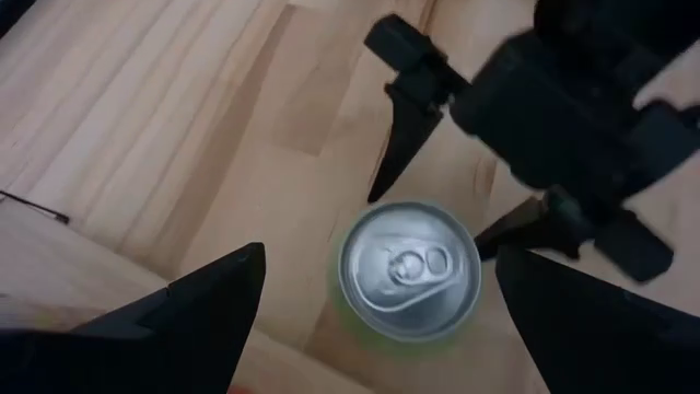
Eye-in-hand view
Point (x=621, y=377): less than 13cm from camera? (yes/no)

yes

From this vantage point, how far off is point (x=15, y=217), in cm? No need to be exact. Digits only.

23

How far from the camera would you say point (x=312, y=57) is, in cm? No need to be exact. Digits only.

33

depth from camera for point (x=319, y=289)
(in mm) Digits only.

253

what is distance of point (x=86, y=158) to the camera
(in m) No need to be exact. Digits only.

0.29

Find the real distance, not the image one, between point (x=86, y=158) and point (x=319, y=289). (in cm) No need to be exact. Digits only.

23

